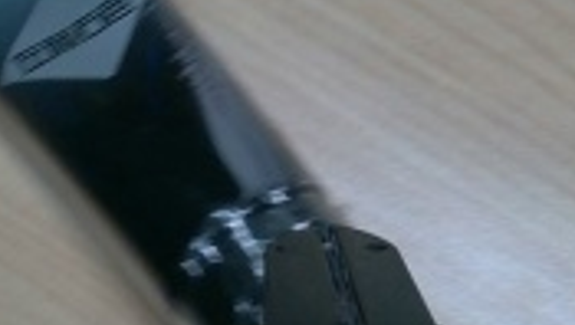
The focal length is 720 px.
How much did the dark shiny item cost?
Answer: The photo doesn't show a price, so I can't tell what it cost.
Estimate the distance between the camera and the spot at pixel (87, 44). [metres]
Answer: The depth is 0.164 meters.
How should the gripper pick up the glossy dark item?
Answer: It should close gently and check its hold before lifting, since the glossy surface may be slippery.
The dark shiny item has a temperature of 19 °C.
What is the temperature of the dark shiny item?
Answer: The dark shiny item is at 19 °C.
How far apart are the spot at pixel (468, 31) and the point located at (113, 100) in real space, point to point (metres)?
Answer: Somewhere around 0.088 meters.
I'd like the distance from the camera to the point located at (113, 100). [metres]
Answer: 0.160 meters, roughly.
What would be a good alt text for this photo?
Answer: A blurry close-up of a dark, shiny item with a pale label, lying on a light wood-grain surface.
